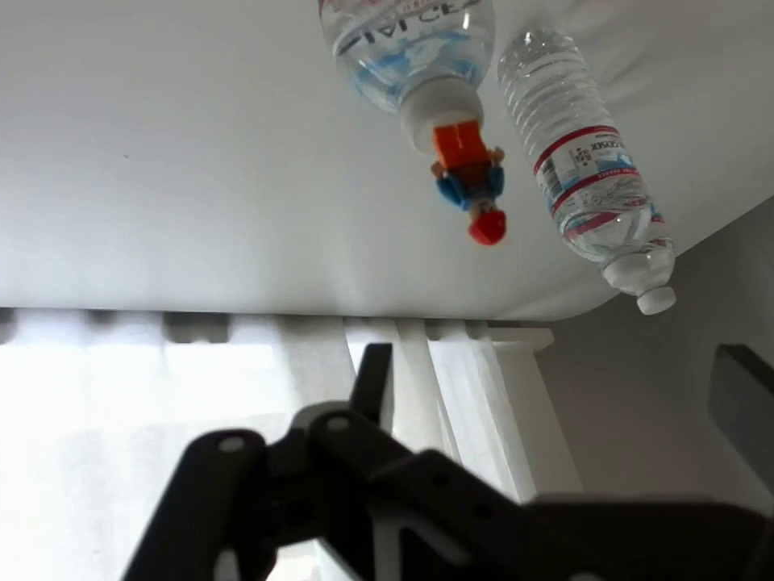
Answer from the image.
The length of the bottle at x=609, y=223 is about 227 mm.
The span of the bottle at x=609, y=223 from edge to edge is 59 mm.
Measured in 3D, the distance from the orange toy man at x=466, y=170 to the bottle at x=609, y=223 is 210 mm.
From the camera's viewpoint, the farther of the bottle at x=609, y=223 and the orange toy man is the bottle.
